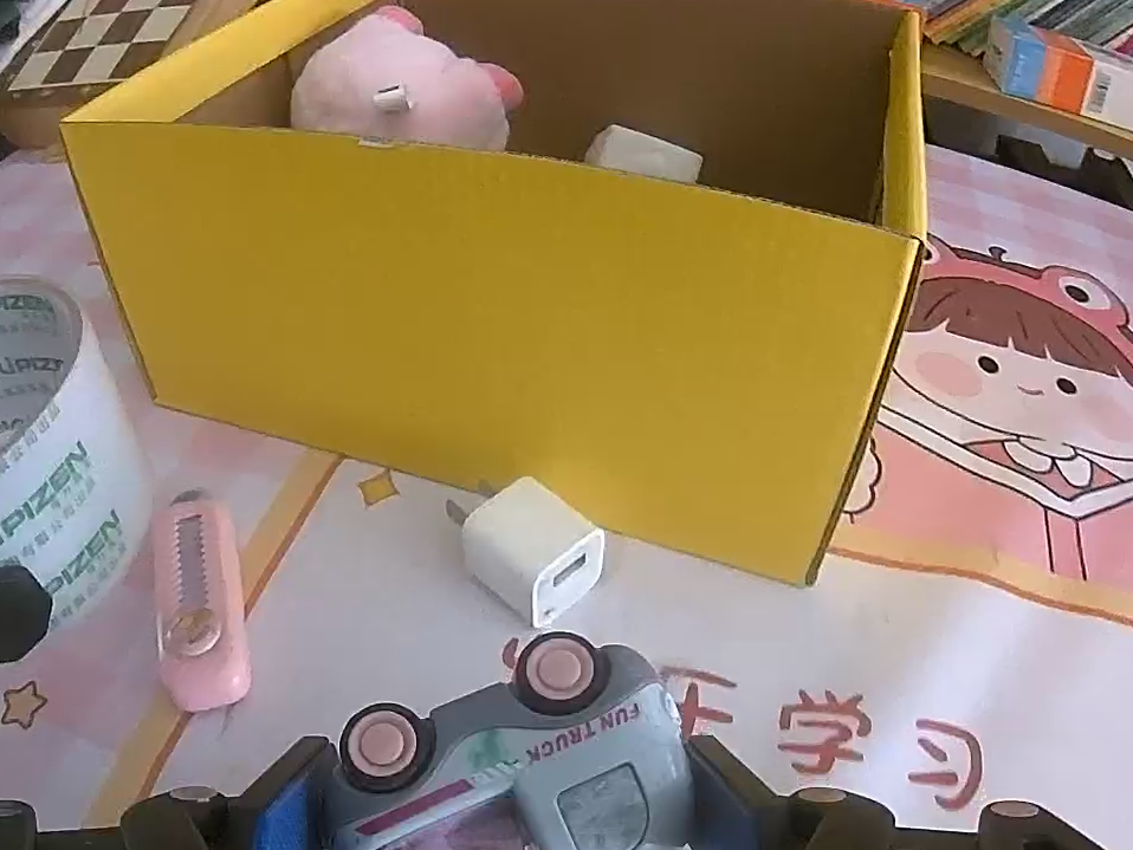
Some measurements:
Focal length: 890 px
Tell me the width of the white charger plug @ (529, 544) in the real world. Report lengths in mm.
about 38 mm
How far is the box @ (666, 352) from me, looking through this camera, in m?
about 0.204 m
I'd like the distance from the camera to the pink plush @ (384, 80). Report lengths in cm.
about 26.9 cm
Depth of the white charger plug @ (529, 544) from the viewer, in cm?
about 23.1 cm
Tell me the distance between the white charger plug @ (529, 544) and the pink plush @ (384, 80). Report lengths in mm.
about 169 mm
